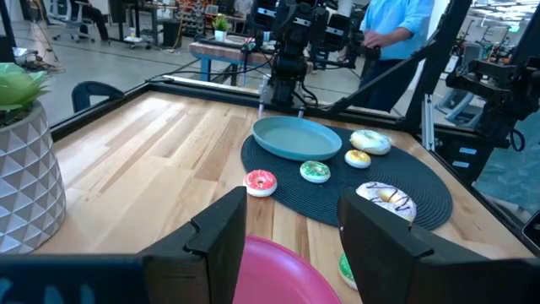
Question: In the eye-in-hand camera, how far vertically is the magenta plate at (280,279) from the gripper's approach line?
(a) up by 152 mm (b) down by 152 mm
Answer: (b)

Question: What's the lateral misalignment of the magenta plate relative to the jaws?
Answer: left by 2 mm

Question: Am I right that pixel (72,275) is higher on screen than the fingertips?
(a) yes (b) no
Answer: (b)

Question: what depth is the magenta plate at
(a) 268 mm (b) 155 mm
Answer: (a)

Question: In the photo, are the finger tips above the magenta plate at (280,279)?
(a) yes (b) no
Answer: (a)

